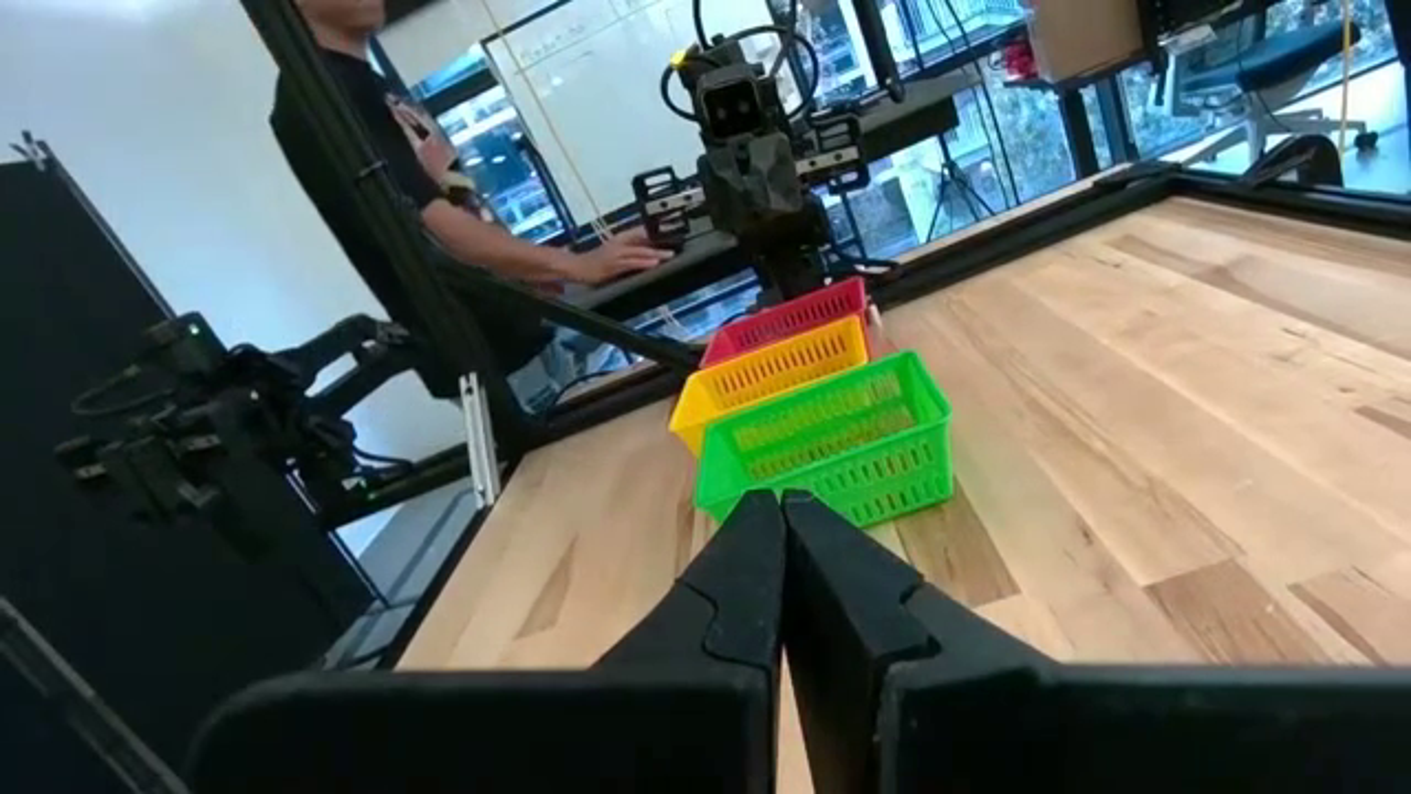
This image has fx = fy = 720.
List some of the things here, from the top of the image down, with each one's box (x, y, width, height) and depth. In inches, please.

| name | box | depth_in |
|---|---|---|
| whiteboard | [485, 0, 287, 223] | 121.8 |
| office chair | [1182, 20, 194, 145] | 104.1 |
| black tripod | [926, 135, 68, 108] | 139.2 |
| yellow plastic basket | [670, 315, 199, 142] | 23.8 |
| green plastic basket | [694, 351, 261, 176] | 15.1 |

